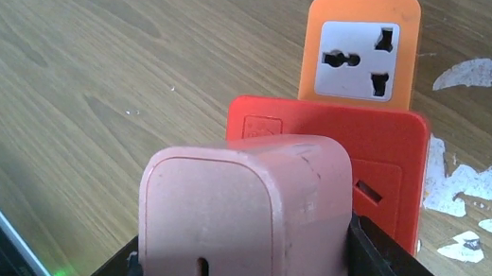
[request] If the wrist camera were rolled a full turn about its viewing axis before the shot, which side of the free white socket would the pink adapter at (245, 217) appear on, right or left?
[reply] left
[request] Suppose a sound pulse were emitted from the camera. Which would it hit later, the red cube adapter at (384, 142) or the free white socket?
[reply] the free white socket
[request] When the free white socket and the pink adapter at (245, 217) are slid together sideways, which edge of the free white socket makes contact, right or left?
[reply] left
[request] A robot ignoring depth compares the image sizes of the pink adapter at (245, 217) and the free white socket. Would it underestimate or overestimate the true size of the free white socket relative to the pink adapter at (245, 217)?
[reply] underestimate
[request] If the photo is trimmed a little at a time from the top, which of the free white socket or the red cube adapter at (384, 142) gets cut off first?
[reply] the free white socket
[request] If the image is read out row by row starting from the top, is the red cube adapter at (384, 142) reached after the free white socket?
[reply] yes
